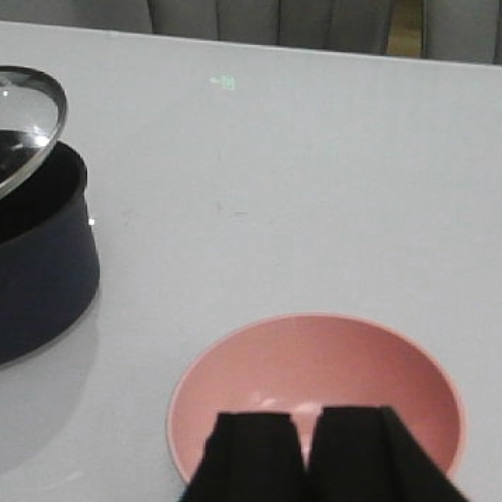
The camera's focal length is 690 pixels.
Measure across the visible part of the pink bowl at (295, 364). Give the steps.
Actual span ~ 13.3 cm
Edges: (172, 399), (456, 391)
Span in the image = sqrt((456 - 172)**2 + (399 - 391)**2) = 284 px
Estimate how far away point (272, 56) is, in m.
0.853
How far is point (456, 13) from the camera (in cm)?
112.9
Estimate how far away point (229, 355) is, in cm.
35.5
